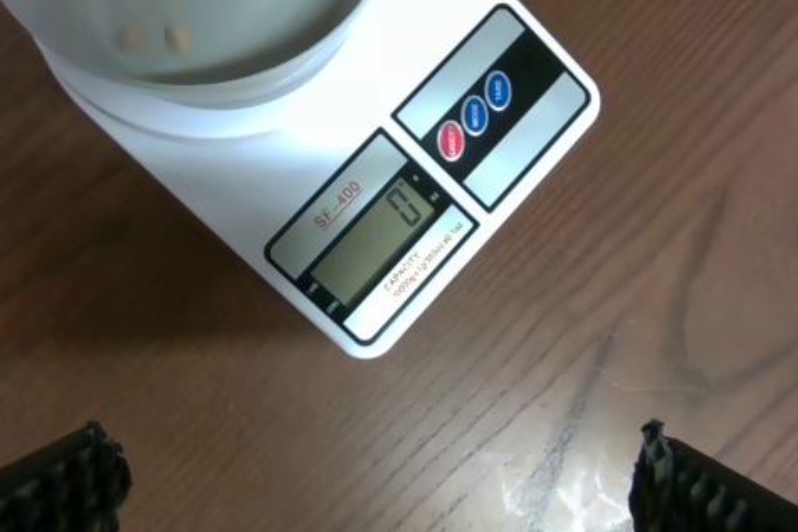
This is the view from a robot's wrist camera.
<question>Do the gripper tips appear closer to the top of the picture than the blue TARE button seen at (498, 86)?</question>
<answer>No.</answer>
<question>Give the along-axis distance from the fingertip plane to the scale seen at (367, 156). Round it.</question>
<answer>Roughly 6in ahead of the tips.</answer>
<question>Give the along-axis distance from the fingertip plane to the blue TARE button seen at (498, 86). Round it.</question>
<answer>Roughly 6in ahead of the tips.</answer>
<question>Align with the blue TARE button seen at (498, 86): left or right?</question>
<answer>Confirmed: right.</answer>
